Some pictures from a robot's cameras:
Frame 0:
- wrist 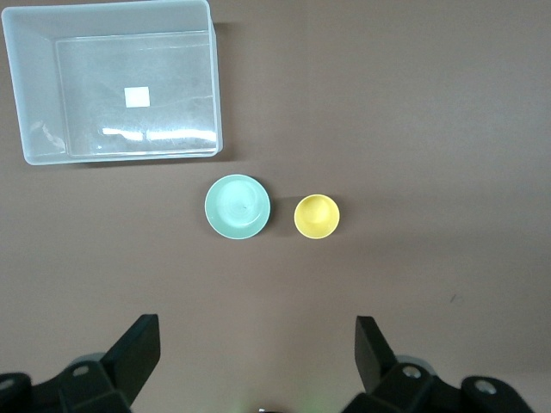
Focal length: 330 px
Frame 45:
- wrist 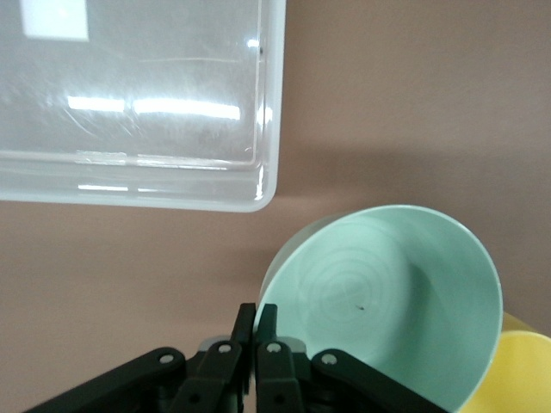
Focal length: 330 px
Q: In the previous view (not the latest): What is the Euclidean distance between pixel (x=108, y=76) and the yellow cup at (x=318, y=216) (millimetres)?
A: Roughly 469 mm.
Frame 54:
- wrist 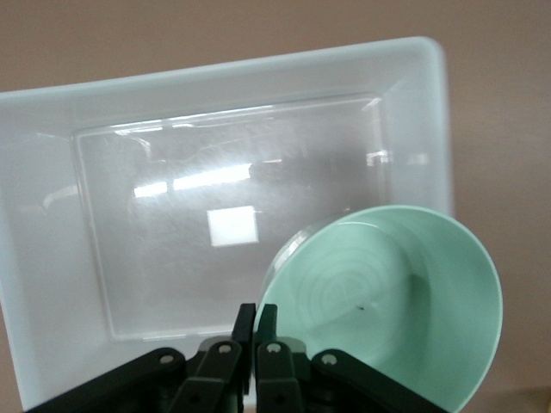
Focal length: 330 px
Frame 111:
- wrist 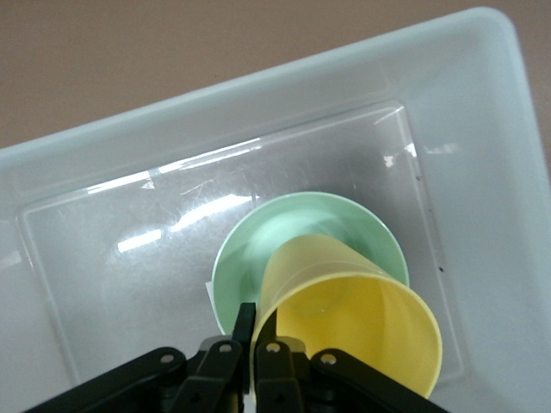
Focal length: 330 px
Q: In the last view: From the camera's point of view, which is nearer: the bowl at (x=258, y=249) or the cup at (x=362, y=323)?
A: The cup.
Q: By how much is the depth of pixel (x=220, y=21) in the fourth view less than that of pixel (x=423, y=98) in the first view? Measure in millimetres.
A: 380 mm.
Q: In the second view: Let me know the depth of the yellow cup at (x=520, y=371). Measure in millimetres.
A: Roughly 245 mm.
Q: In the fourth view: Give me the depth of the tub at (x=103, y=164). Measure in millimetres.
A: Roughly 203 mm.
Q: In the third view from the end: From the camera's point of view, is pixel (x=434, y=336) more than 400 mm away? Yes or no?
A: No.
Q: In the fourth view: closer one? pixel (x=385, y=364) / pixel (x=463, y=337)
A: Pixel (x=385, y=364).
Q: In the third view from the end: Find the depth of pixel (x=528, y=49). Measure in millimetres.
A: Roughly 246 mm.
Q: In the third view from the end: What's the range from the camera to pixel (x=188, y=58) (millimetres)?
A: Roughly 244 mm.
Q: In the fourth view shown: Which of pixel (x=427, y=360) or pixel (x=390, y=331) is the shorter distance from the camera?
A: Pixel (x=427, y=360).
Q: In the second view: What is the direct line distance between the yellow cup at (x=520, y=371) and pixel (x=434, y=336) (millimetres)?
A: Roughly 131 mm.
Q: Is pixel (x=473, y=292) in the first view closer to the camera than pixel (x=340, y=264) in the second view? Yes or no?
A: No.
